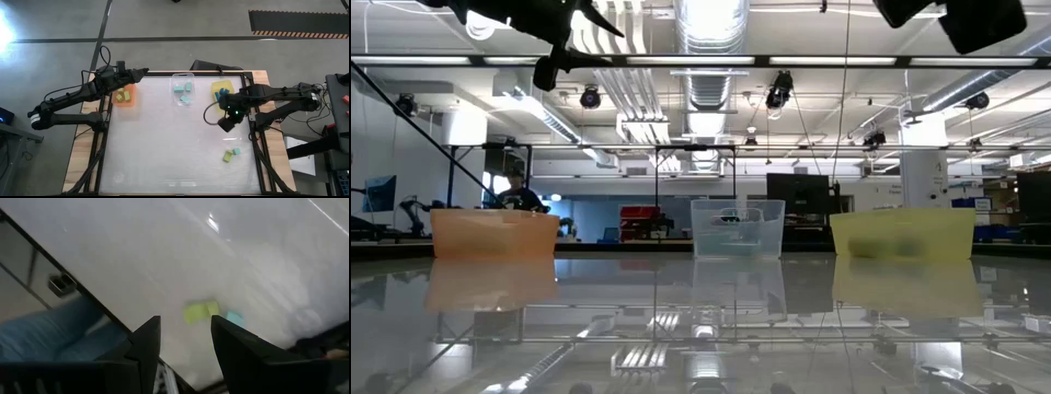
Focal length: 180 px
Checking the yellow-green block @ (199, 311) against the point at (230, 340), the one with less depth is the point at (230, 340).
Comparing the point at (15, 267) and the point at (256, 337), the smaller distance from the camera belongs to the point at (256, 337).
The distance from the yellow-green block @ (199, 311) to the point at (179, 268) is 8.7 centimetres.
